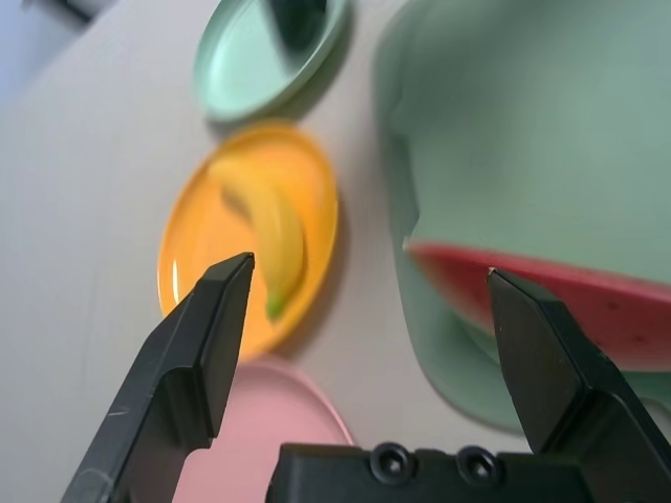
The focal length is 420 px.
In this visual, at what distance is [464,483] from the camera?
0.057 meters

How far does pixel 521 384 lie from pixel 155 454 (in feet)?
0.271

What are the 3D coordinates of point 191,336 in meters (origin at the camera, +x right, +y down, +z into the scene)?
(-0.030, 0.017, 0.086)

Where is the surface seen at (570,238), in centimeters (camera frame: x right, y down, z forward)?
(12.5, -0.8, 21.8)

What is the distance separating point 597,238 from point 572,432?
161 mm

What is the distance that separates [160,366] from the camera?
7.9 cm

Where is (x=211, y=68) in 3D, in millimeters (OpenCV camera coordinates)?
(-129, -193, 428)

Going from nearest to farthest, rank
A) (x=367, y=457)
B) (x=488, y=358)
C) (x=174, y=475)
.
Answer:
(x=367, y=457)
(x=174, y=475)
(x=488, y=358)

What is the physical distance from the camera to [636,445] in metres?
0.070

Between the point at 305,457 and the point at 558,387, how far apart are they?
5.7 centimetres

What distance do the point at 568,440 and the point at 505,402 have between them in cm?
15.3

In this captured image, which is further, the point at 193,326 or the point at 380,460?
the point at 193,326

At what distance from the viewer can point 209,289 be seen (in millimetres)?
100

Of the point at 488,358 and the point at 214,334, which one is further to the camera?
the point at 488,358

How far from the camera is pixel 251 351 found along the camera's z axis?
319 millimetres

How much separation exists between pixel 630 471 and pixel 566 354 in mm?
22

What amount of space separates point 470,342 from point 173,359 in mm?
199

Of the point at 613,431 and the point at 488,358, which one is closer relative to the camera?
the point at 613,431

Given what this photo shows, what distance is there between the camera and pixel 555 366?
8.7 centimetres

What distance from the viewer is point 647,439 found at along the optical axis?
0.069 m

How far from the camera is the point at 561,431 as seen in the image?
3.32 inches

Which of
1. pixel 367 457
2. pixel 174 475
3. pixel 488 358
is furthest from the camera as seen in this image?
pixel 488 358

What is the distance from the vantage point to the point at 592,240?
8.37 inches
